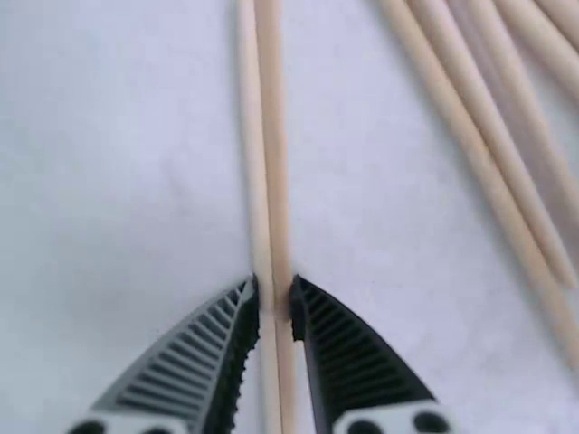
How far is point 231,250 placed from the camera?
0.14 m

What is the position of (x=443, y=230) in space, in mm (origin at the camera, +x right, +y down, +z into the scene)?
(53, 6, 137)

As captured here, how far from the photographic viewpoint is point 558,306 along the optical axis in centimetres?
14.1

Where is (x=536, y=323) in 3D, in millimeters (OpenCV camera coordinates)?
(90, 39, 146)

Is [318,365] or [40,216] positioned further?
[40,216]

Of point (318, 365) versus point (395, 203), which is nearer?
point (318, 365)

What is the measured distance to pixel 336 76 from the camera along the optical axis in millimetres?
122

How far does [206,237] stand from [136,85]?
52 mm

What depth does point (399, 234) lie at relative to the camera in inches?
5.39

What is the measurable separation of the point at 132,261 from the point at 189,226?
0.077 feet

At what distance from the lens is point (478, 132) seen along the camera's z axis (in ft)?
0.41

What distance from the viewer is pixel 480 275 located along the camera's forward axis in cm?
14.1

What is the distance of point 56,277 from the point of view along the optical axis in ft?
0.46

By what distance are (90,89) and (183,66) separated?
27 mm

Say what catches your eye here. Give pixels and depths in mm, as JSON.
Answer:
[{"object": "held chopsticks", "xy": [269, 135], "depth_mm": 126}]

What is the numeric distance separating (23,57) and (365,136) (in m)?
0.10

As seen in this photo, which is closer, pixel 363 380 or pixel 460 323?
pixel 363 380

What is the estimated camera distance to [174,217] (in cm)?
13.6
